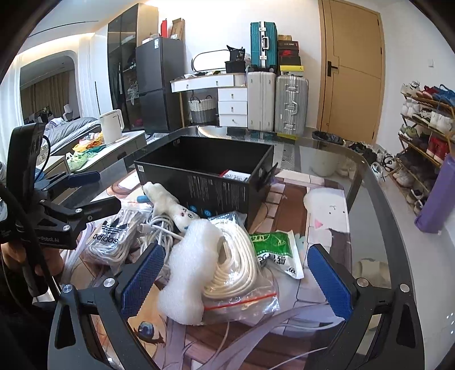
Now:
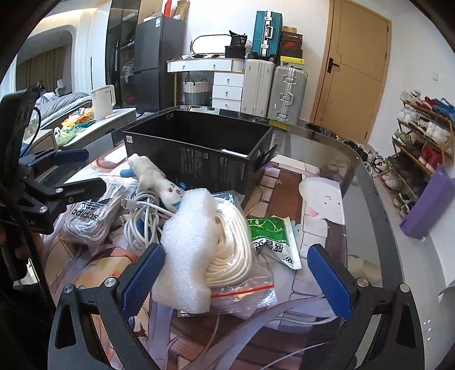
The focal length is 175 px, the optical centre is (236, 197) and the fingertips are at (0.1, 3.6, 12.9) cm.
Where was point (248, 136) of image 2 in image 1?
[252, 156]
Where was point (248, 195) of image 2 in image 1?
[253, 213]
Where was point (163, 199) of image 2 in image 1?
[177, 222]
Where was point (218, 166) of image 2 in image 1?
[222, 190]
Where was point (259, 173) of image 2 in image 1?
[264, 191]
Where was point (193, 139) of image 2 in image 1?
[200, 163]
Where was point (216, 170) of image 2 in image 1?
[221, 194]
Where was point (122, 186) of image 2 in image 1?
[138, 211]
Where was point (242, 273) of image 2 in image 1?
[247, 285]
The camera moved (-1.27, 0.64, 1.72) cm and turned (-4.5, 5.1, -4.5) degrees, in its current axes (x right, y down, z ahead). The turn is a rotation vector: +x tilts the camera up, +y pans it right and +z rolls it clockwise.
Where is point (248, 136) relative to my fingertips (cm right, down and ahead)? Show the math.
Match in image 1: (252, 156)
Lens distortion: small
Corrected for the turn = (252, 156) rotated by (4.5, -5.1, 4.5) degrees = (240, 142)
Disparity in x = 240 - 248 = -8 px, too small to triangulate
Estimated depth ≈ 25.3 cm
Right of the camera ≈ 1.9 cm
Down from the camera ≈ -9.2 cm
Offset = (right, down, depth) - fingertips = (1.9, -9.2, 25.3) - (0.1, 3.6, 12.9) = (1.8, -12.8, 12.4) cm
Would the fingertips close on that exact spot? no
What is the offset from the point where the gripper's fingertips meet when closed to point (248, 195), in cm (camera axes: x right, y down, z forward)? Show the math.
Match in image 1: (253, 213)
Lens distortion: small
Corrected for the turn = (253, 213) rotated by (4.5, -5.1, 4.5) degrees = (237, 200)
Disparity in x = 237 - 248 = -11 px
Pixels from centre = 237 - 236 = 1 px
Depth = (focal length × move right - pixels from centre × move ahead) / disparity = (175 × (-1.27) - 1 × 1.72) / (-11) = (-222.25 - 1.72) / (-11) = -223.97 / (-11) = 20.4 cm
Right of the camera = (x - centre x) × depth / focal length = (248 - 236) × 20.4 / 175 = 1.4 cm
Down from the camera = (y - centre y) × depth / focal length = (195 - 197) × 20.4 / 175 = -0.2 cm
Offset = (right, down, depth) - fingertips = (1.4, -0.2, 20.4) - (0.1, 3.6, 12.9) = (1.3, -3.8, 7.5) cm
Would the fingertips close on that exact spot? no
